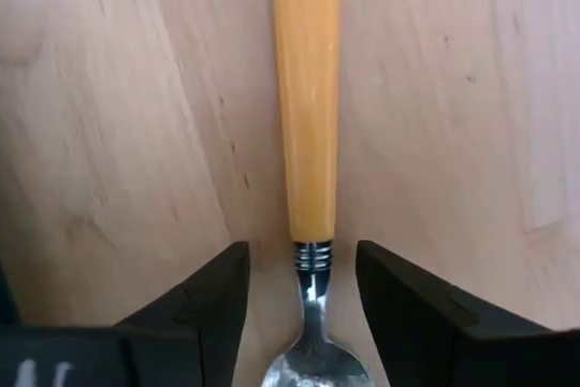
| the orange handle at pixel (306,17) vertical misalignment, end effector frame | Up 6.6 centimeters |
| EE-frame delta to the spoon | Right 0.5 centimeters / down 3.1 centimeters / back 1.4 centimeters |
